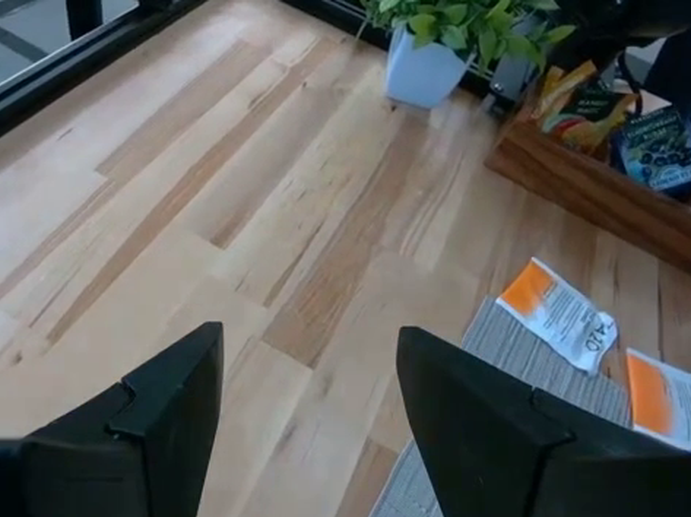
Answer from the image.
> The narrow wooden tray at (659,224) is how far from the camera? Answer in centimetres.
39.1 cm
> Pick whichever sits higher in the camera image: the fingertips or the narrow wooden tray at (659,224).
The narrow wooden tray at (659,224)
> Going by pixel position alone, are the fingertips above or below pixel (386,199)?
Below
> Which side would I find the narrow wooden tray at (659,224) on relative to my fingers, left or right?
Right
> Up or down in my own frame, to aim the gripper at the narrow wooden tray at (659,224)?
Down
